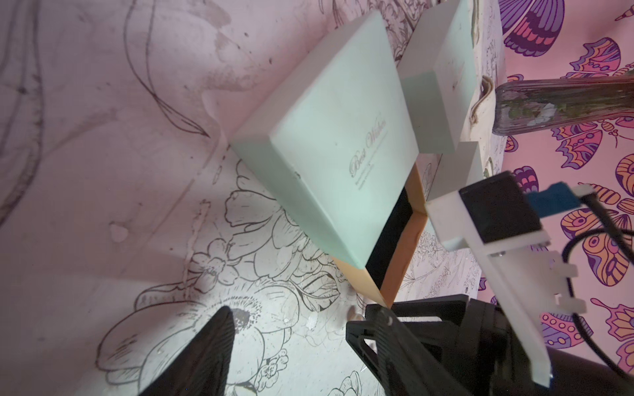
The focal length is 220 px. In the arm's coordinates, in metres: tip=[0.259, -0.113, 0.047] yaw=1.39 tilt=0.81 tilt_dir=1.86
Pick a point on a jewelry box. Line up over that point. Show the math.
Jewelry box: at (325, 137)
Spot straight below the gripper: (256, 283)
Gap right in the image ≈ 0.013 m
Gap up in the image ≈ 0.073 m
Image right, in the arm's axes = (cos(yaw), sin(yaw)) = (cos(1.39), sin(1.39)) = (0.180, 0.984)
Image up, in the arm's axes = (-sin(yaw), cos(yaw)) = (-0.984, 0.180)
Move = gap right × image right + gap up × image up = 0.013 × (0.180, 0.984) + 0.073 × (-0.984, 0.180) = (-0.069, 0.026) m
New position = tip + move = (0.259, -0.113) + (-0.069, 0.026) = (0.190, -0.087) m
Distance to move = √((-0.069)² + 0.026²) = 0.074 m
Lined up before moving (within 0.02 m)? 0.074 ≥ 0.02, so no
